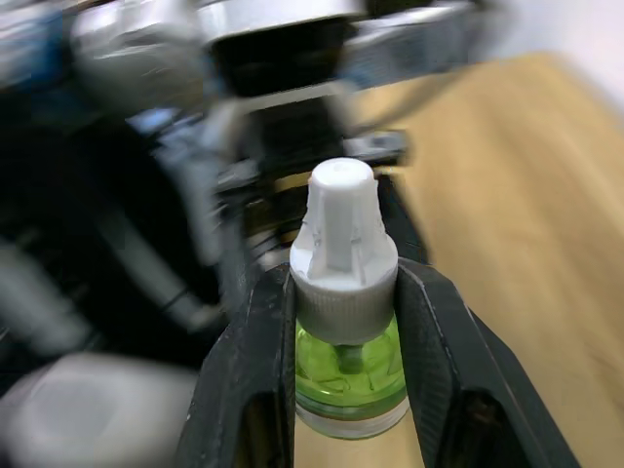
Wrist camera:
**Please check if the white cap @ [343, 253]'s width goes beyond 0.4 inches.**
Yes.

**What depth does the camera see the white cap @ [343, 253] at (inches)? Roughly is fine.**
3 inches.

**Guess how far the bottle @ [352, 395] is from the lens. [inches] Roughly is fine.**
4 inches.

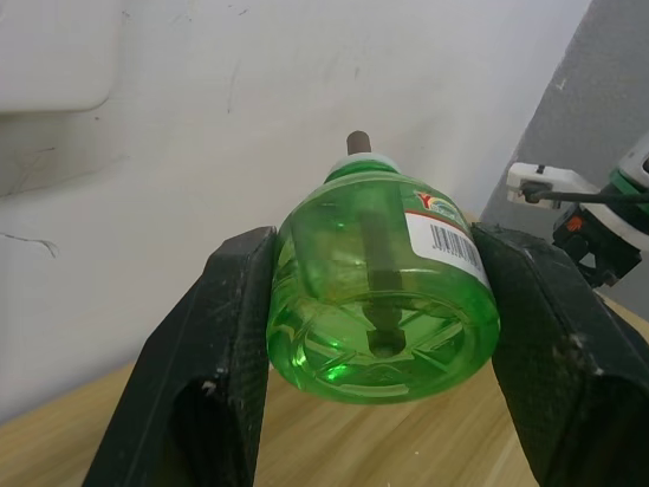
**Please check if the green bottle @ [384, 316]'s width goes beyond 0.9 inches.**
Yes.

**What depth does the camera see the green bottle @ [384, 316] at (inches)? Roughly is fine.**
3 inches.

